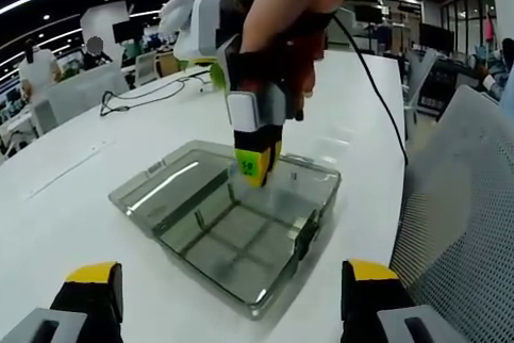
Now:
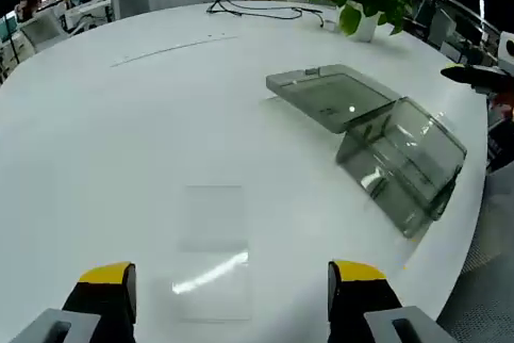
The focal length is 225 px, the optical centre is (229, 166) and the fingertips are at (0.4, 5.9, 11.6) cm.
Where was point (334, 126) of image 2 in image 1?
[150, 231]
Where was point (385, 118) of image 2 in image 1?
[226, 189]
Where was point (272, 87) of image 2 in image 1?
[116, 204]
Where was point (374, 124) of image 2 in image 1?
[206, 205]
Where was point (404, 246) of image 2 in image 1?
[255, 330]
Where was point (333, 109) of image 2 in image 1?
[161, 207]
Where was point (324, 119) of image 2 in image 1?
[146, 226]
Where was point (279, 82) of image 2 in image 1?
[119, 196]
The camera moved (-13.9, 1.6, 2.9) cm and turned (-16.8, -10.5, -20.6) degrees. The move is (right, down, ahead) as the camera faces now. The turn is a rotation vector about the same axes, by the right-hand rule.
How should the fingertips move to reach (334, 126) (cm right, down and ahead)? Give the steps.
In image 1: (150, 231)
Lens distortion: too large to triangulate
Depth: about 18.7 cm
Right of the camera: about 9.5 cm
Down from the camera: about -3.7 cm
From the fingertips = (right, down, depth) - fingertips = (9.5, -3.7, 18.7) - (0.4, 5.9, 11.6) = (9.1, -9.6, 7.1) cm
Would the fingertips close on that exact spot? no
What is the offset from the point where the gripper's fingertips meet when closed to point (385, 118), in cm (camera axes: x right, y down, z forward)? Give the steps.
In image 1: (226, 189)
Lens distortion: too large to triangulate
Depth: about 21.8 cm
Right of the camera: about 18.6 cm
Down from the camera: about -5.7 cm
From the fingertips = (right, down, depth) - fingertips = (18.6, -5.7, 21.8) - (0.4, 5.9, 11.6) = (18.2, -11.6, 10.2) cm
Would the fingertips close on that exact spot? no
